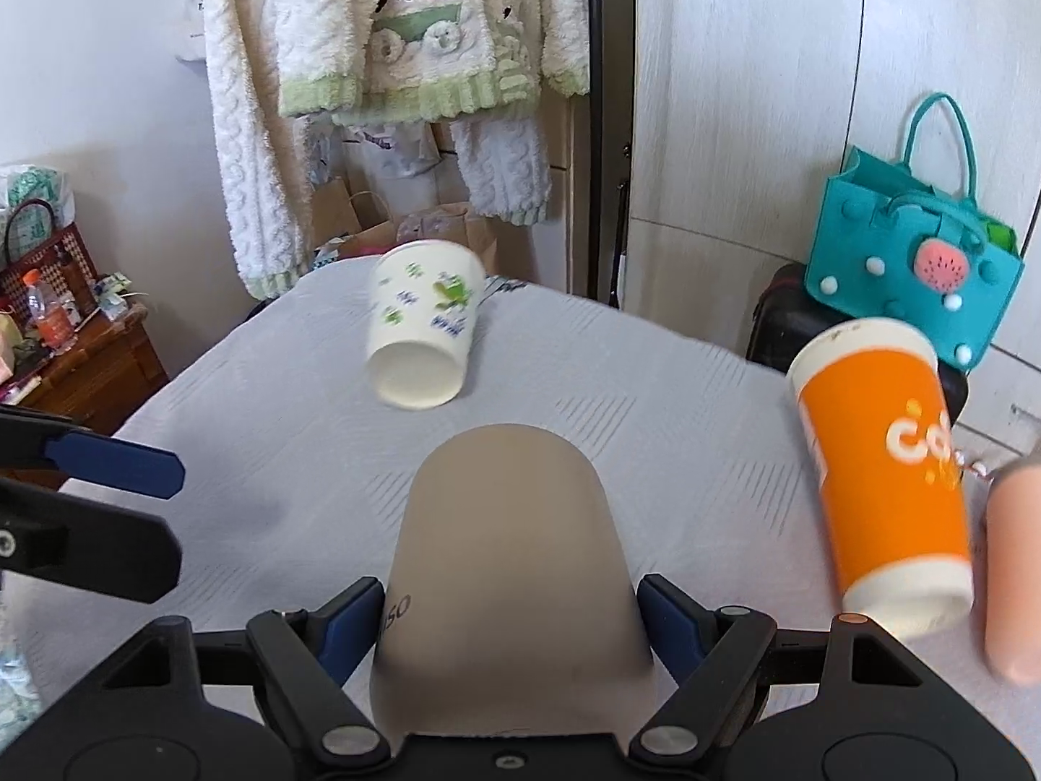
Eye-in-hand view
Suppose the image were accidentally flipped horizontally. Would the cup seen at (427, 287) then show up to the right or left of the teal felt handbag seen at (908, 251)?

Right.

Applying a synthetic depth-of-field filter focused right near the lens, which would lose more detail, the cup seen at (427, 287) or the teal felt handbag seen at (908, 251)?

The teal felt handbag.

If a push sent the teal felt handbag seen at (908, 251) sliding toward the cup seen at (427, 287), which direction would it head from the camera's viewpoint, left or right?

Left.

